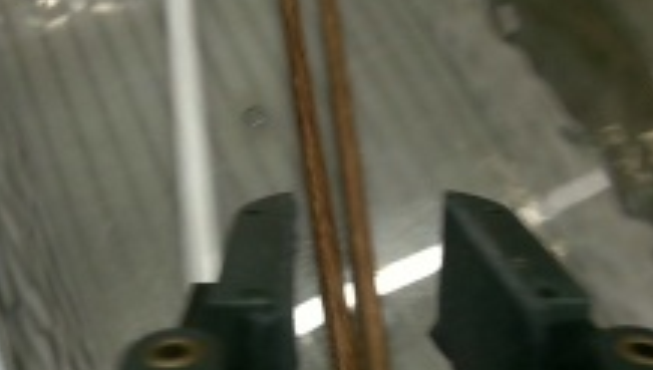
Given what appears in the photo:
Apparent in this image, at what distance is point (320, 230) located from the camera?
20.6cm

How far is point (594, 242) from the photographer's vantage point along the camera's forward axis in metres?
0.198

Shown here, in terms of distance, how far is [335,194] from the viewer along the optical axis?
21.4 cm

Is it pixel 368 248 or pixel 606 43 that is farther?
pixel 368 248

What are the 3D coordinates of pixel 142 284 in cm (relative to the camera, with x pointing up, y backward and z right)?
(-3.0, -19.7, -5.6)

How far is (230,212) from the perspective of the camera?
0.685 feet

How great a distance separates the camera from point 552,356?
0.237 feet

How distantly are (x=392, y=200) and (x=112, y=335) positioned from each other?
9.7 cm

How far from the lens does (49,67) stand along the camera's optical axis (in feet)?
0.750

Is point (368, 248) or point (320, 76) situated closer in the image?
point (368, 248)

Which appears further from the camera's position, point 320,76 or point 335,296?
point 320,76

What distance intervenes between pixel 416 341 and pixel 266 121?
0.088 m

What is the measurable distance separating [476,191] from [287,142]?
0.215 feet

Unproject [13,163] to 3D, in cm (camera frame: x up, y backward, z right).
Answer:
(0.7, -21.1, -10.2)

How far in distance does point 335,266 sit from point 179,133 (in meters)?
0.070

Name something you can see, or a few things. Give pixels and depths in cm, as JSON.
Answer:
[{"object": "white chopstick", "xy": [191, 124], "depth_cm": 22.2}]

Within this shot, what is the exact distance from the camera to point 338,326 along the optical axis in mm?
190

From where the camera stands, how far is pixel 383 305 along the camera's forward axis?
0.200 metres
